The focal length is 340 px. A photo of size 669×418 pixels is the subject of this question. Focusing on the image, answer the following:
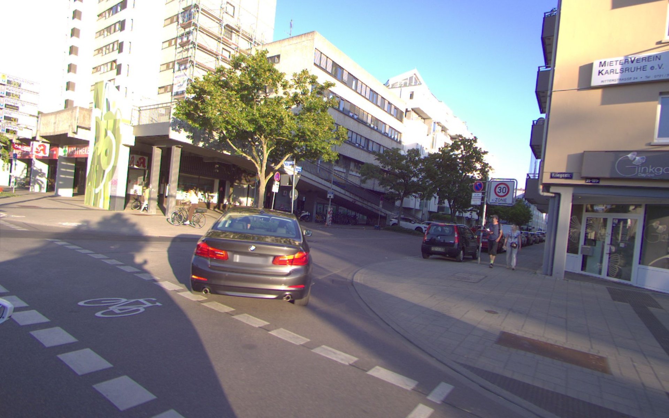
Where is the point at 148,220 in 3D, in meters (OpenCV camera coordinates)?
(-9.88, 0.09, 18.09)

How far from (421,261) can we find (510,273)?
332 centimetres

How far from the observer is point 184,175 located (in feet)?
111

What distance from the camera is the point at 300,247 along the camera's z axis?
4.85 metres

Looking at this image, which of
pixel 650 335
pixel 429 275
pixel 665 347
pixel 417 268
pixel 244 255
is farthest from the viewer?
pixel 417 268

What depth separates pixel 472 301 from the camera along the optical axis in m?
7.07

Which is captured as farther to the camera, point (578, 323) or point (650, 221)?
point (650, 221)

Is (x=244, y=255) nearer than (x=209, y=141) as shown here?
Yes

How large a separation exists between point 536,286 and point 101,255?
1073 cm

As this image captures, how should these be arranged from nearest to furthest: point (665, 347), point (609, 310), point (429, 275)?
point (665, 347), point (609, 310), point (429, 275)

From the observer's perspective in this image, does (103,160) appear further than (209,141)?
Yes

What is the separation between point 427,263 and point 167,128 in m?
15.9

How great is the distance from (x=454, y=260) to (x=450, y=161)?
3997 centimetres

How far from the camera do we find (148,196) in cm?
2217

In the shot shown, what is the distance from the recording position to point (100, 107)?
23218 mm

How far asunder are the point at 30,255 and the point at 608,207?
17.9m

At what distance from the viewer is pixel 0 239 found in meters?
8.21

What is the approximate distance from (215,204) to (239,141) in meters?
14.1

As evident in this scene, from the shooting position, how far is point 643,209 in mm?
10509

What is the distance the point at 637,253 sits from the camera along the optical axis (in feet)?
34.7

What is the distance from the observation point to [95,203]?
23.0 meters

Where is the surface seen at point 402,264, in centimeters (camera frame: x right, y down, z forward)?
(232, 156, 1203)

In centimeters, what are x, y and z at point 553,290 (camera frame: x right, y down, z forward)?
(557, 179, 881)
